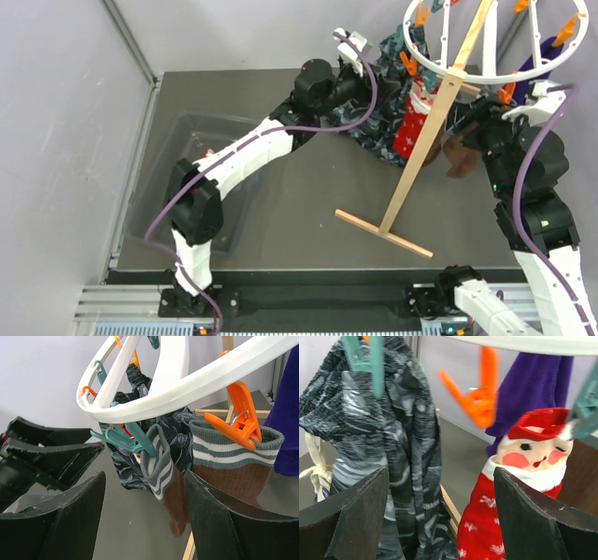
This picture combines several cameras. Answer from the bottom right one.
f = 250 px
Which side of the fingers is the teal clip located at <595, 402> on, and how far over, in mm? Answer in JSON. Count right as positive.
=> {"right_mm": 100}
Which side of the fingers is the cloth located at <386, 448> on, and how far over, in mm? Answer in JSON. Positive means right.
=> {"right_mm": -45}
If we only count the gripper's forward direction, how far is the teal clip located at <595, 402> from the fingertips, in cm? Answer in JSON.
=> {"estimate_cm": 4.0}
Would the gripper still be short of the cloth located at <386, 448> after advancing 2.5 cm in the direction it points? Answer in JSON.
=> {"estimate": true}
